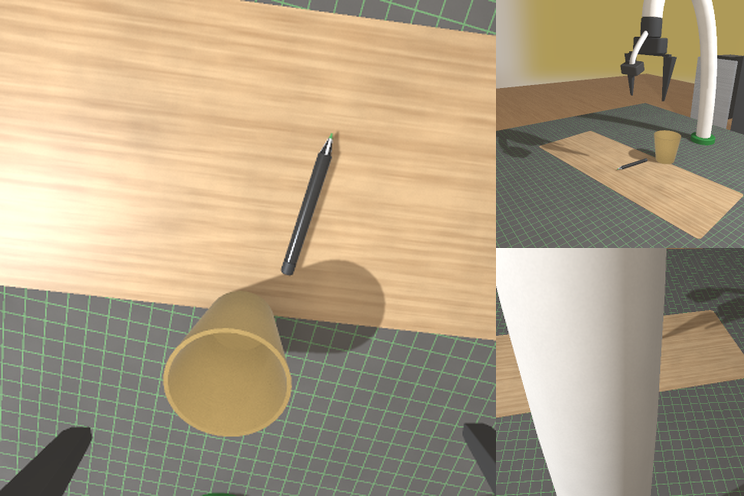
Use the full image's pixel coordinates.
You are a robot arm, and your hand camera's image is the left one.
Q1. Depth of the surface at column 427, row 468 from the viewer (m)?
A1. 0.360 m

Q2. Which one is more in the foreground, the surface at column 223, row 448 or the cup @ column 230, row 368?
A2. The cup @ column 230, row 368

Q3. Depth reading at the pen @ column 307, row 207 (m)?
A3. 0.280 m

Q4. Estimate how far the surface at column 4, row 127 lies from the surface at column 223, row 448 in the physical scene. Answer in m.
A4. 0.341 m

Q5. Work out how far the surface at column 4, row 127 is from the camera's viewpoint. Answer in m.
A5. 0.293 m

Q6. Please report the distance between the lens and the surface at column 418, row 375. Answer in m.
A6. 0.329 m

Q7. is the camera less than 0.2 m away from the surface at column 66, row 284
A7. No

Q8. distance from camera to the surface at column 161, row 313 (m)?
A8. 0.331 m

